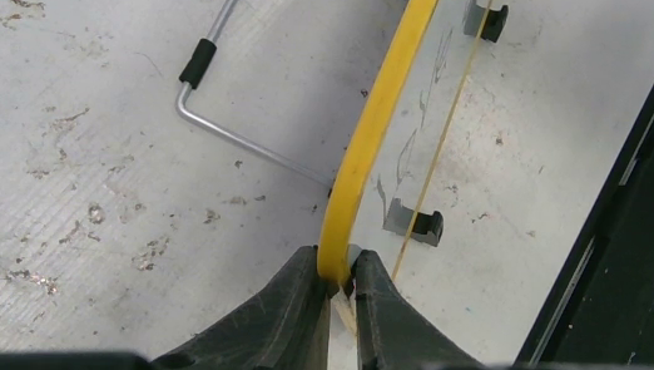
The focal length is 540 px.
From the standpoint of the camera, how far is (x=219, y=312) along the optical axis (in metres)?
0.284

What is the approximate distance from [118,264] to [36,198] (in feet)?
0.157

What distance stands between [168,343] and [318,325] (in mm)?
170

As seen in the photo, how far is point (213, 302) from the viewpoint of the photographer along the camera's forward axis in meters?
0.284

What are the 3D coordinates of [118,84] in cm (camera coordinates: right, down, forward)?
(-10.6, -5.1, 28.4)

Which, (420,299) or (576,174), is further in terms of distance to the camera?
(576,174)

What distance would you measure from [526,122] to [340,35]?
156 millimetres

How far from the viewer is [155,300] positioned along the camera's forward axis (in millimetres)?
273

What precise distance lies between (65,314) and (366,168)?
0.209 meters

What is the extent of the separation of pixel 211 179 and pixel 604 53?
344 millimetres

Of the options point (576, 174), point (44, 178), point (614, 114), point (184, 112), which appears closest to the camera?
point (44, 178)

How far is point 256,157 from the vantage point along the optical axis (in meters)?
0.306

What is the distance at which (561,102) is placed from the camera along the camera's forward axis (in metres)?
0.411

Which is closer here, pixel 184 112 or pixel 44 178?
pixel 44 178

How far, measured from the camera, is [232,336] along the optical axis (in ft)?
0.281

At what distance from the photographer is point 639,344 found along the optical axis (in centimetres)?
40.0

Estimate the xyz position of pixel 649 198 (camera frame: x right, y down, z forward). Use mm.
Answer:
(266, 11, 429)

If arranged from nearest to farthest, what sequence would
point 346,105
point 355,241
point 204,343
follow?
point 204,343 < point 355,241 < point 346,105

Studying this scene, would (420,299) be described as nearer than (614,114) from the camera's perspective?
Yes

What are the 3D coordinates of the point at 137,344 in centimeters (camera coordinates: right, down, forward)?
(-9.2, 7.8, 26.6)

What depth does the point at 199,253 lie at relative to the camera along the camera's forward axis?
0.285m

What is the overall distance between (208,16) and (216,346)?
26.2cm

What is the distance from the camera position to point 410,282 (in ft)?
1.089
